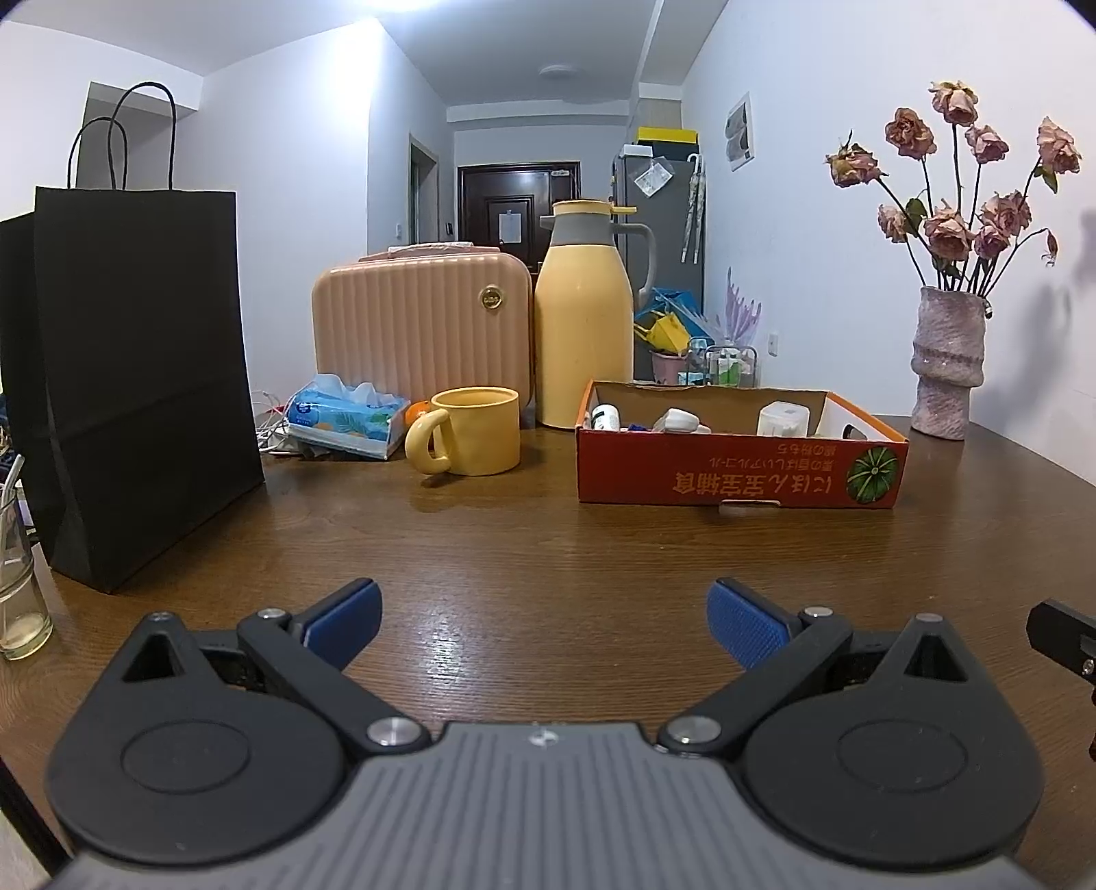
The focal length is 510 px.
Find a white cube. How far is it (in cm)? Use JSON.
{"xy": [786, 418], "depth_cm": 44.4}
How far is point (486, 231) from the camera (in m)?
4.579
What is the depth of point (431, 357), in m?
0.664
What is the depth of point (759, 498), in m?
0.445
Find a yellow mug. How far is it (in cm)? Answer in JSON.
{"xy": [470, 433], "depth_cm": 52.2}
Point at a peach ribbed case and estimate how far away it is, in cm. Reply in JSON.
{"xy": [423, 334], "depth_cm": 65.4}
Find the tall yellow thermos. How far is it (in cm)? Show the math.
Pixel: (581, 315)
Edge pixels: (534, 310), (633, 319)
Apparent size = √((633 - 534)² + (319 - 310)²) = 99 px
Actual size ≈ 13.7 cm
Distance from the camera = focal length × actual size / apparent size = 510 × 13.7 / 99 = 70.6 cm
